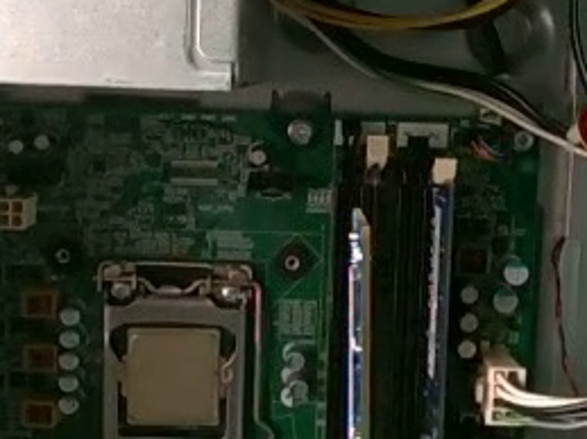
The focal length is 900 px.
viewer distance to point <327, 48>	29.7 centimeters.
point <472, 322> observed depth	29.1 centimeters.
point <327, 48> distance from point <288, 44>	1.3 centimeters.
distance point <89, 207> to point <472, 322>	13.0 centimeters.
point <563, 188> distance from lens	30.5 centimeters.
